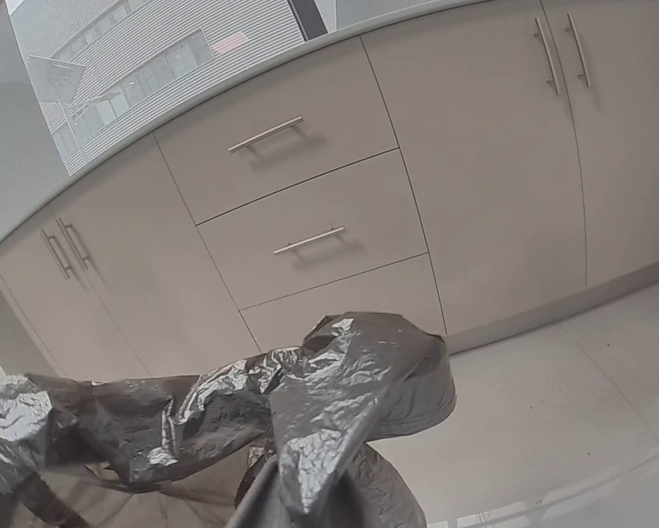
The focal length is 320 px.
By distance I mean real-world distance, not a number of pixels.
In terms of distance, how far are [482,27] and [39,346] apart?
4.877 ft

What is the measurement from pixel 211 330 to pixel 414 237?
0.530 m

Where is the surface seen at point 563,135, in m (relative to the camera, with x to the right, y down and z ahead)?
(0.480, -0.265, 0.568)

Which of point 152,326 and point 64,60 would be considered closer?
point 152,326

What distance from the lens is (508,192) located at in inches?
24.41

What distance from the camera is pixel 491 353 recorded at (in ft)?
2.597

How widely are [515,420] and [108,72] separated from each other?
1759mm

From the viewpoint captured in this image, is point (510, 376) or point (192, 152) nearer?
point (192, 152)

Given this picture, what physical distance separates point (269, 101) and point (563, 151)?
59.9 centimetres

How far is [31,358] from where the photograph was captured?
2.574 feet

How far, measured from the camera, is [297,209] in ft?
2.123

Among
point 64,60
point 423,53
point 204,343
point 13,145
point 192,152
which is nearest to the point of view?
point 423,53

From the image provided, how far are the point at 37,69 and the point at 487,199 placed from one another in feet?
5.984

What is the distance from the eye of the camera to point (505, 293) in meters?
0.704

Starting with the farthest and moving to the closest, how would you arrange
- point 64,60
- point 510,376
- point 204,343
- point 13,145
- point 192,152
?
point 64,60 > point 13,145 > point 204,343 > point 510,376 > point 192,152

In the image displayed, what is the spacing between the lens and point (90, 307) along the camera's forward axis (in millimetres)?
750

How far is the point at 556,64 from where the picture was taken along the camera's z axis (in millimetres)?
517

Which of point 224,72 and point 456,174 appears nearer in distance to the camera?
point 456,174

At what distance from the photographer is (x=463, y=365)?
0.792m

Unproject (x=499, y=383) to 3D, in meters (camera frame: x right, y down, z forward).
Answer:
(0.406, 0.274, 0.690)

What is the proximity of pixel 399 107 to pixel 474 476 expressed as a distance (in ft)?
2.288

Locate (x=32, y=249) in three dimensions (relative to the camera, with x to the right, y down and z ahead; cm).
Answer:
(-82.8, -5.6, 68.8)

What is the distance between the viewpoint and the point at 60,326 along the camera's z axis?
78.2cm
